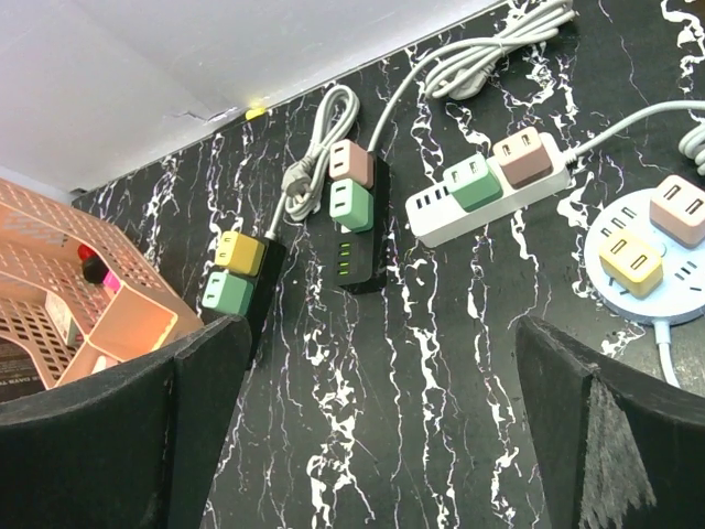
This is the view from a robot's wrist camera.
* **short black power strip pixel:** [360, 265]
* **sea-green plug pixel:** [350, 204]
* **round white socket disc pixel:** [685, 281]
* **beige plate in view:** No.
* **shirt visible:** No.
